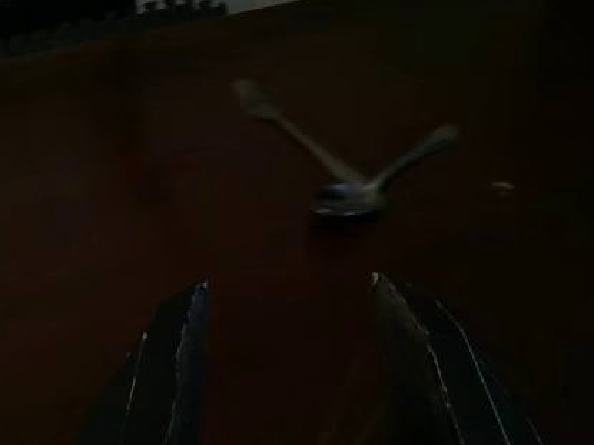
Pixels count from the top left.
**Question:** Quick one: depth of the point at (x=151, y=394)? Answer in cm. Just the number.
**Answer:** 7.7

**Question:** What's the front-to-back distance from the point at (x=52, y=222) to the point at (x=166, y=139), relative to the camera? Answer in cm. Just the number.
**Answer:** 8.3

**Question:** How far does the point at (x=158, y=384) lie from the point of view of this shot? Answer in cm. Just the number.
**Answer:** 7.9

